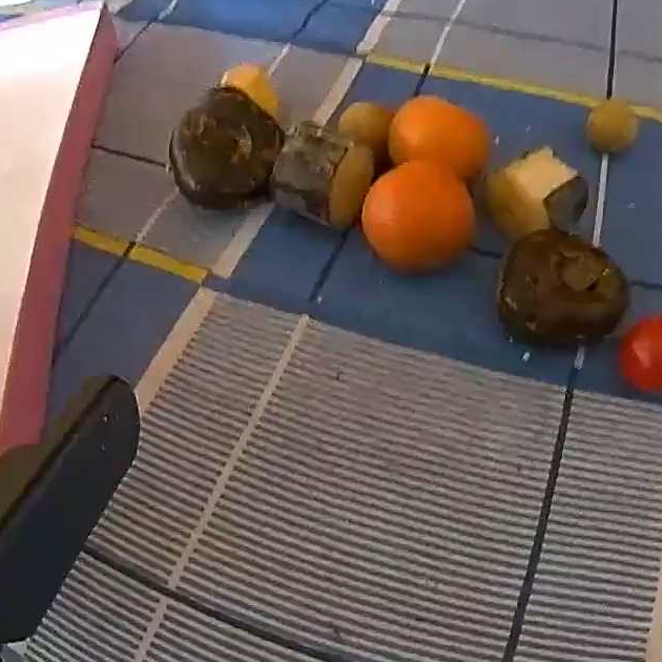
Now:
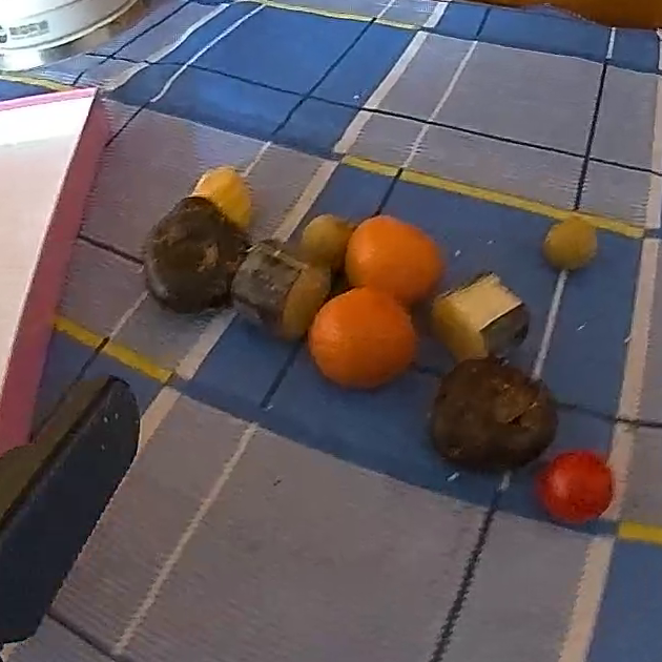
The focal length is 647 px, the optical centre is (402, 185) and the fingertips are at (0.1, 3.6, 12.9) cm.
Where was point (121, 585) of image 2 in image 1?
[171, 508]
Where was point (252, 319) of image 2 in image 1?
[296, 208]
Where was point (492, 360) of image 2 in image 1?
[556, 231]
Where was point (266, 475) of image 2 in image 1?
[323, 370]
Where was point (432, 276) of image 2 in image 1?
[479, 156]
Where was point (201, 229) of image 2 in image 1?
[232, 117]
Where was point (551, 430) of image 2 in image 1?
[623, 299]
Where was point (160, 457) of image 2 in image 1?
[202, 362]
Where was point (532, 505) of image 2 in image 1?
[613, 379]
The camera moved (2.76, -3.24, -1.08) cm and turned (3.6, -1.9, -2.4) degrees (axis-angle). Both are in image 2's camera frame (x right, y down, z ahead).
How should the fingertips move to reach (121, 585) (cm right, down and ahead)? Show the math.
Same point in image 1: (171, 508)
Lens distortion: too large to triangulate
Depth by eye ≈ 17.5 cm
Right of the camera ≈ -9.6 cm
Down from the camera ≈ 13.7 cm
Offset = (right, down, depth) - fingertips = (-9.6, 13.7, 17.5) - (0.1, 3.6, 12.9) = (-9.7, 10.1, 4.6) cm
If I closed now, would that point be between the fingertips? no
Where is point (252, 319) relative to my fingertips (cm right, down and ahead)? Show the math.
Same point in image 1: (296, 208)
Lens distortion: too large to triangulate
Depth by eye ≈ 25.5 cm
Right of the camera ≈ -6.1 cm
Down from the camera ≈ 5.5 cm
Offset = (right, down, depth) - fingertips = (-6.1, 5.5, 25.5) - (0.1, 3.6, 12.9) = (-6.2, 1.9, 12.6) cm
If I closed now, would that point be between the fingertips? no
